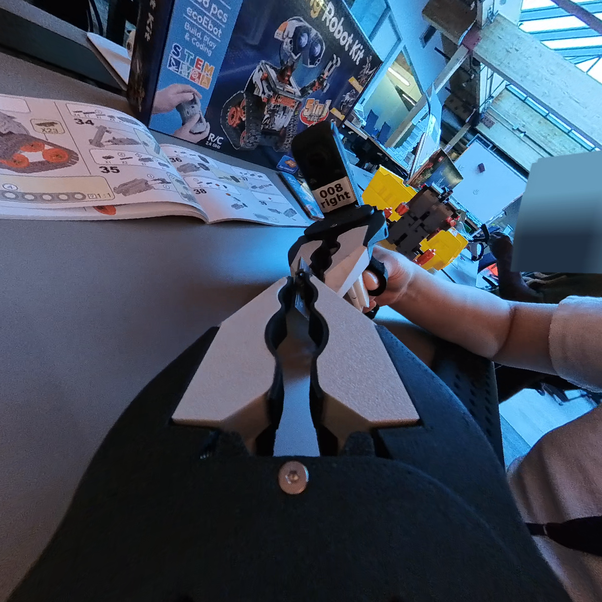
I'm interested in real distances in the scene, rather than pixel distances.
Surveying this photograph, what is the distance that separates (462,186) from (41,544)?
4.297 m

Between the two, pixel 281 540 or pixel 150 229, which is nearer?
pixel 281 540

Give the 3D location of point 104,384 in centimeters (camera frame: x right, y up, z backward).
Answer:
(-9.7, -4.1, -12.5)

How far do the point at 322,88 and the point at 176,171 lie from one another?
28.7 cm

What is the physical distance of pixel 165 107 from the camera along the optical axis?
0.293m

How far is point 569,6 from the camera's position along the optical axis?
3.915 metres

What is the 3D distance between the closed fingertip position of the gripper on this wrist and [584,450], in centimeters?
34.4

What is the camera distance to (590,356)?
304 mm

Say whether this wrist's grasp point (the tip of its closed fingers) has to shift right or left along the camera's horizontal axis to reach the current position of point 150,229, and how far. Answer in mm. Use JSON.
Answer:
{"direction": "left", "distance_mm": 121}

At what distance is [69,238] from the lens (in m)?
0.161

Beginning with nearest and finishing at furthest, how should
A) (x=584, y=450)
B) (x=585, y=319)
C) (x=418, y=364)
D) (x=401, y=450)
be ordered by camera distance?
(x=401, y=450) < (x=418, y=364) < (x=584, y=450) < (x=585, y=319)

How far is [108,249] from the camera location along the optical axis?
0.172m

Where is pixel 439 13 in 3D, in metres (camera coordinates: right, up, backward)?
(2.577, 5.343, -4.691)

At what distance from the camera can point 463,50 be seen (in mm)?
4740

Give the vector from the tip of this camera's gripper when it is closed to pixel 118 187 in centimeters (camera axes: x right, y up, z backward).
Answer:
(-13.9, 7.2, -4.1)

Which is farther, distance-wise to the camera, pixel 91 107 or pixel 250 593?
pixel 91 107

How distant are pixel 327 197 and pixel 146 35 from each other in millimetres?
243

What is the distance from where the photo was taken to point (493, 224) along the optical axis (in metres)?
3.834

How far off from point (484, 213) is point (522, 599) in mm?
4210

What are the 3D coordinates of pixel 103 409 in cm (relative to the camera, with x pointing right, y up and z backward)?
(-9.3, -5.1, -11.9)

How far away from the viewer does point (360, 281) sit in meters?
0.200

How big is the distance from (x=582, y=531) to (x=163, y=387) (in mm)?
336

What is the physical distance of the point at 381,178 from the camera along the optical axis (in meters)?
0.639

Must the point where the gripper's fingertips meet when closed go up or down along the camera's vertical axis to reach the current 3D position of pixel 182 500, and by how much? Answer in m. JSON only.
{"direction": "down", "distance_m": 0.052}

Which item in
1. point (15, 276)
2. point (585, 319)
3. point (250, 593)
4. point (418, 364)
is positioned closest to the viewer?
point (250, 593)

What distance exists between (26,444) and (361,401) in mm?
130

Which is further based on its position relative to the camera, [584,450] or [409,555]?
[584,450]
